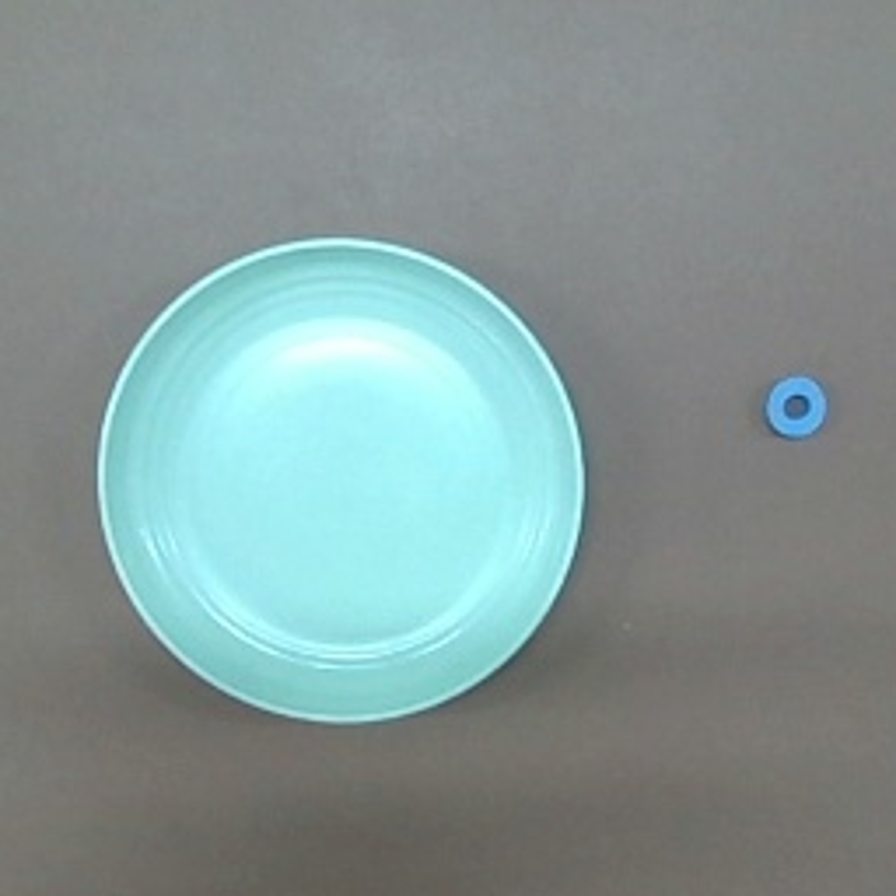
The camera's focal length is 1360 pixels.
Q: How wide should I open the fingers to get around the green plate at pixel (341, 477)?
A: It measures about 19.7 centimeters.
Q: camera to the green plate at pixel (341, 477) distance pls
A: Estimated at 57.4 centimeters.
